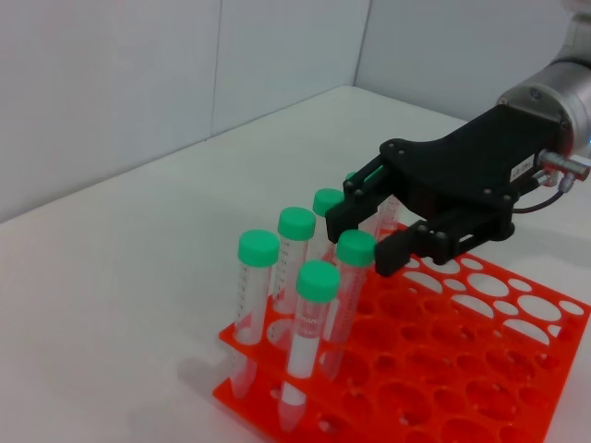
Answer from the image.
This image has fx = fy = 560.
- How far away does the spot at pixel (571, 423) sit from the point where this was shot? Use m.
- 0.376 m
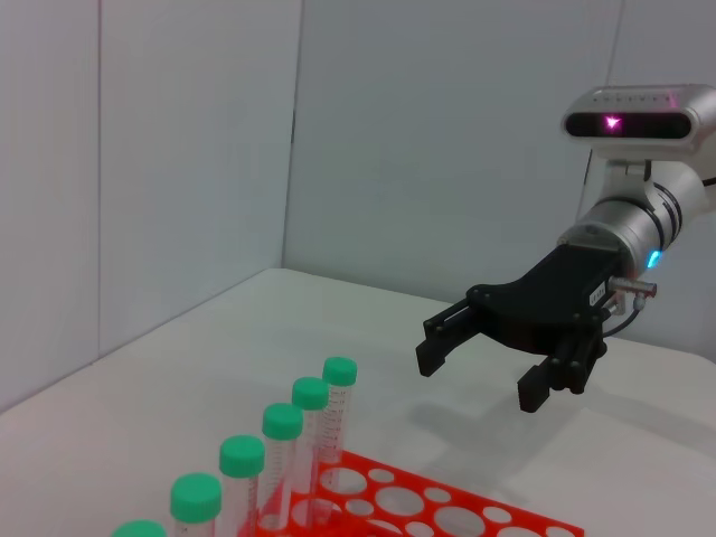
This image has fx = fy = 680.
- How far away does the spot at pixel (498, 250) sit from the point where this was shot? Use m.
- 0.916 m
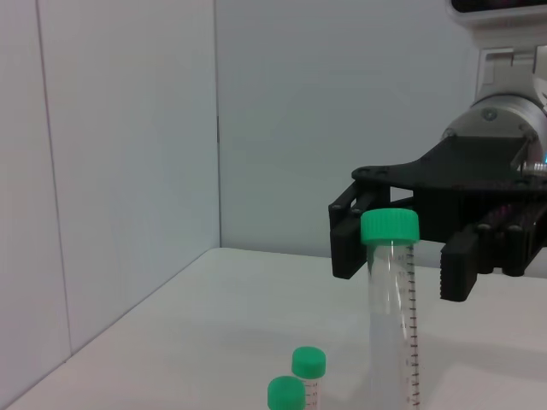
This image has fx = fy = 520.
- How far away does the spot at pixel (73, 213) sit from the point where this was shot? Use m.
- 0.522 m
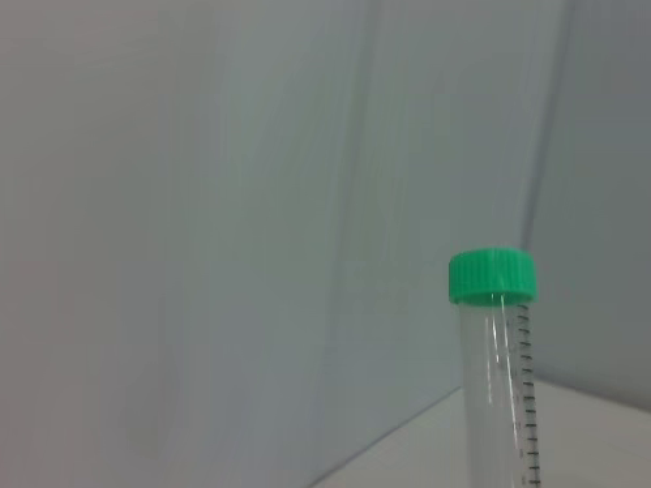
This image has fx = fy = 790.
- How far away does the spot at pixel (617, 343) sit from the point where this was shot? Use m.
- 0.907 m
